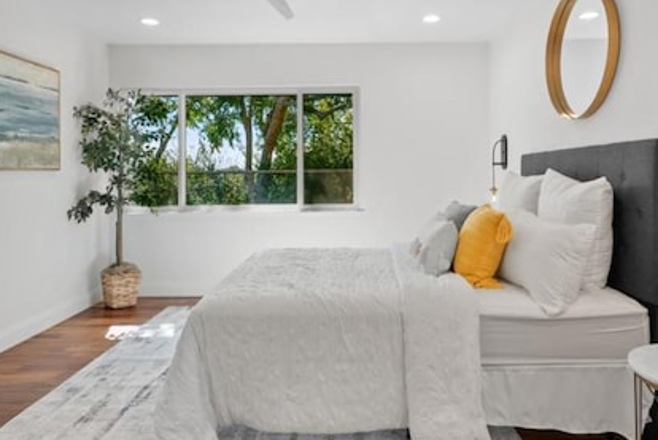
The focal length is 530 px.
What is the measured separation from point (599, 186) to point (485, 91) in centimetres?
283

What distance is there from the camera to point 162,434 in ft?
7.29

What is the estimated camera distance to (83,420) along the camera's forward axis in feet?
9.00

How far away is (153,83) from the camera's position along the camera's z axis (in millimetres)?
5199

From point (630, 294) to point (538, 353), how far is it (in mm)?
553

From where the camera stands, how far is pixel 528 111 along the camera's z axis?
394 cm

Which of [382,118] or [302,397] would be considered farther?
[382,118]

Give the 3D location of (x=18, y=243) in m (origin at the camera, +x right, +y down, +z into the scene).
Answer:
(-2.23, 0.16, 3.96)

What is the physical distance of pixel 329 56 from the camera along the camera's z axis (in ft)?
16.7

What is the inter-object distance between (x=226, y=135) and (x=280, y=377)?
346 cm

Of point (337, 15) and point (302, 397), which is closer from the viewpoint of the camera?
point (302, 397)

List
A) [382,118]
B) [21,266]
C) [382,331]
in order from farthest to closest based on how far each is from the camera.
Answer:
[382,118] → [21,266] → [382,331]

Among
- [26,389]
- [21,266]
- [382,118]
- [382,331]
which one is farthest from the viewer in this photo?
[382,118]

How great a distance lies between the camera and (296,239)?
17.2ft

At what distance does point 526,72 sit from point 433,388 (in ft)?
8.82

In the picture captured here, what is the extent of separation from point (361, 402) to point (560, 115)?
84.8 inches

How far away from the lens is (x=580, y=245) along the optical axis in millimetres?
2278

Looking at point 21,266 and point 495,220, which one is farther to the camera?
point 21,266

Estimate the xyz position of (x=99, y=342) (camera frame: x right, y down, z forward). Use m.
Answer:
(-1.62, 0.85, 3.93)

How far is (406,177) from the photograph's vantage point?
17.0 ft

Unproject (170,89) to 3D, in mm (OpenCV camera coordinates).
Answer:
(-1559, -1297, 5241)

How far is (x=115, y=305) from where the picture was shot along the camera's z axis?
15.9ft

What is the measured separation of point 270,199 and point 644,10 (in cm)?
371
